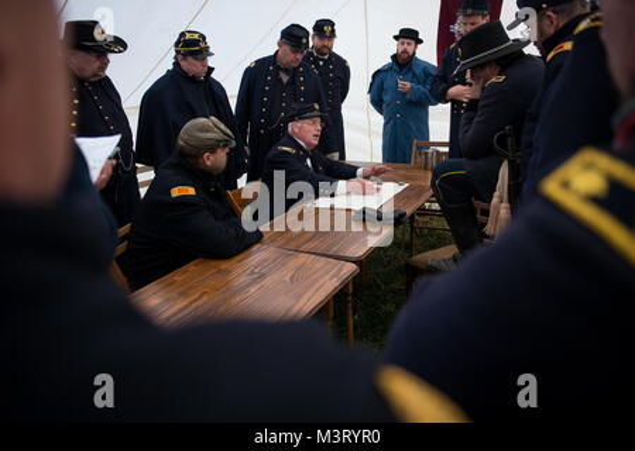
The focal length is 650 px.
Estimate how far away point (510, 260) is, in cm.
129.1
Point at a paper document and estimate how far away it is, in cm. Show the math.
Position in the image: (361, 199)
Opposite edges: (315, 206), (407, 185)
Size in pixels = √((407 − 315)² + (206 − 185)²) = 94 px
Physical size ≈ 52.1 cm
Distance = focal length × physical size / size in pixels = 650 × 52.1 / 94 = 360.3 cm
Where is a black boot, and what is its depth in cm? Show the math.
Position in the image: (459, 233)
Opposite edges: (443, 271), (470, 202)
Size in pixels = √((470 − 443)² + (271 − 202)²) = 74 px
Physical size ≈ 41.1 cm
Distance = focal length × physical size / size in pixels = 650 × 41.1 / 74 = 361.0 cm
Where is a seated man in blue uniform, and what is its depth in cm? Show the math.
Position in the image: (481, 126)
Opposite edges: (445, 269), (501, 24)
Size in pixels = √((501 − 445)² + (269 − 24)²) = 251 px
Physical size ≈ 124.7 cm
Distance = focal length × physical size / size in pixels = 650 × 124.7 / 251 = 322.9 cm
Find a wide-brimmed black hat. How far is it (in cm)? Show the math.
Position in the image: (487, 45)
Opposite edges: (462, 54), (528, 41)
Size in pixels = √((528 − 462)² + (54 − 41)²) = 67 px
Physical size ≈ 32.9 cm
Distance = focal length × physical size / size in pixels = 650 × 32.9 / 67 = 319.2 cm
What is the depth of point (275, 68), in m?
4.805
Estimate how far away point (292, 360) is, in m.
1.246
